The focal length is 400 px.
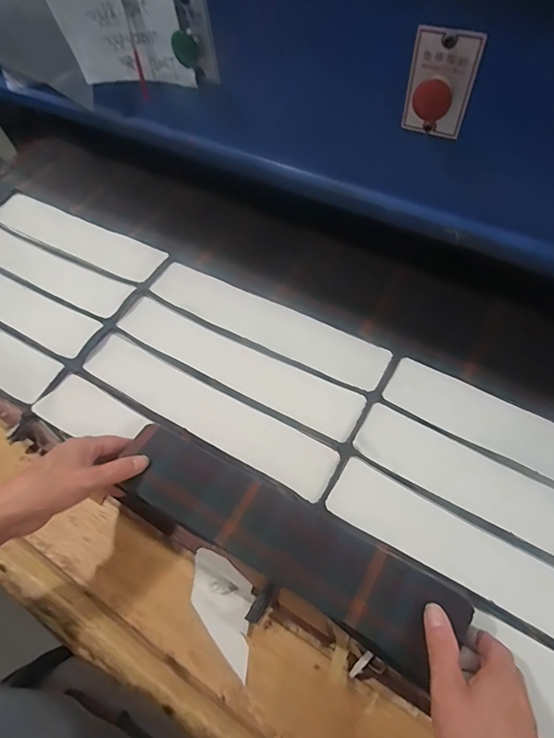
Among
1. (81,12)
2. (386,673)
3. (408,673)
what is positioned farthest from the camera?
(81,12)

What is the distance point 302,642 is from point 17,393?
466 mm

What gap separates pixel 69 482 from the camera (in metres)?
0.372

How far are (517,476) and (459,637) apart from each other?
183 mm

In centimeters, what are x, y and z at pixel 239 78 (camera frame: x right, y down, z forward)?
(-4.8, -37.5, 52.0)

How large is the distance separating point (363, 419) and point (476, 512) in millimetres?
153

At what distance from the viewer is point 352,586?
0.373 metres

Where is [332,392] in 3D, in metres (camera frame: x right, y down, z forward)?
(0.069, 0.029, 0.504)

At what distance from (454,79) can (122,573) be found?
0.618m

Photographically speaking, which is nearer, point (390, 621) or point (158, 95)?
point (390, 621)

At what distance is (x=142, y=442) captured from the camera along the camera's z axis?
45.3 cm

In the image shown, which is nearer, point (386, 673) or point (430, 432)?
point (386, 673)

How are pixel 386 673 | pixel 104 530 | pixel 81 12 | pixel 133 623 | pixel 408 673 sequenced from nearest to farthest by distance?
pixel 408 673 < pixel 386 673 < pixel 133 623 < pixel 104 530 < pixel 81 12

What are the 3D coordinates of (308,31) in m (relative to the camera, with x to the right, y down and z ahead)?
(0.035, -0.380, 0.455)

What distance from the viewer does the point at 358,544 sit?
39.1cm

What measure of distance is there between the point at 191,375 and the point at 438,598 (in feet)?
1.196

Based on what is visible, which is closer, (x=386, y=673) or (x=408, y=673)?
(x=408, y=673)

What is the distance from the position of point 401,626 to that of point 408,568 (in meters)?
0.048

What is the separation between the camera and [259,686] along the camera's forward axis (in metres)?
0.405

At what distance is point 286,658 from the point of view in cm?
41.4

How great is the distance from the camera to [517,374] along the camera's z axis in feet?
1.611

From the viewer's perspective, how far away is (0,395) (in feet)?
1.813

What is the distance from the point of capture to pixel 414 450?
46.6 cm
